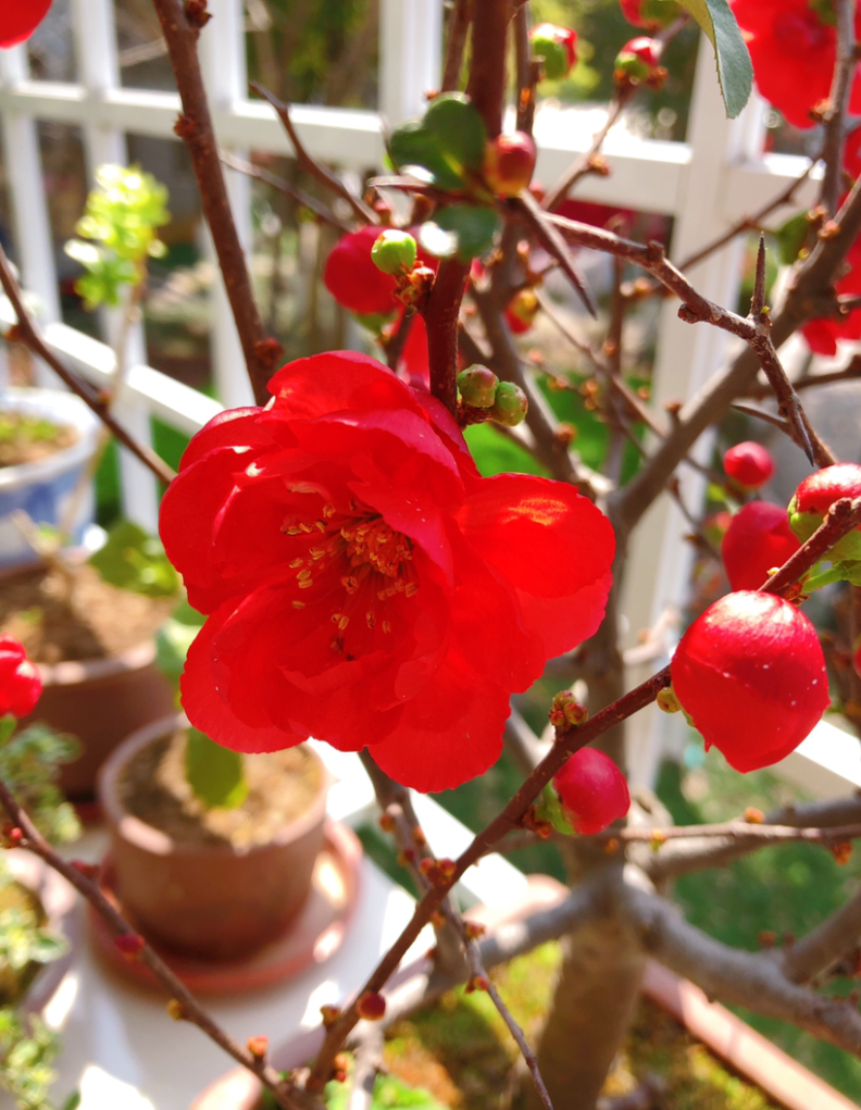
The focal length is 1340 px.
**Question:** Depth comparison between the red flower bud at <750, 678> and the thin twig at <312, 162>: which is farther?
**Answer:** thin twig

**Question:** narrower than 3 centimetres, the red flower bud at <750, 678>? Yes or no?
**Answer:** yes

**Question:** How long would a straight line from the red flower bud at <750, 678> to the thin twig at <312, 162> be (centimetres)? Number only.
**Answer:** 14.1

